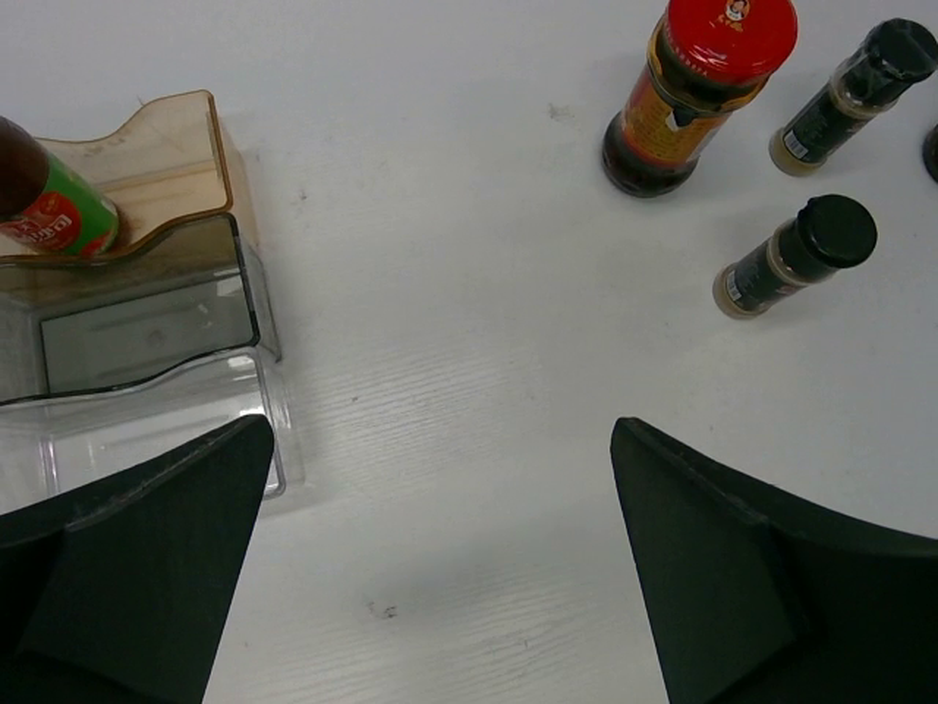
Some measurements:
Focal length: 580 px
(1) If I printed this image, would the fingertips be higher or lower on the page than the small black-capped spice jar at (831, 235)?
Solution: The fingertips are lower in the image.
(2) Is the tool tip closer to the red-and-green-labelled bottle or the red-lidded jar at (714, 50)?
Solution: The red-lidded jar is closer.
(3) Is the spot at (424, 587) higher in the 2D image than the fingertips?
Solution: No.
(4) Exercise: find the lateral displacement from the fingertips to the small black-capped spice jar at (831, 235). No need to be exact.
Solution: About 19 centimeters to the right.
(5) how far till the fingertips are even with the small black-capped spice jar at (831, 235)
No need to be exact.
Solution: 15 centimeters from the fingertips.
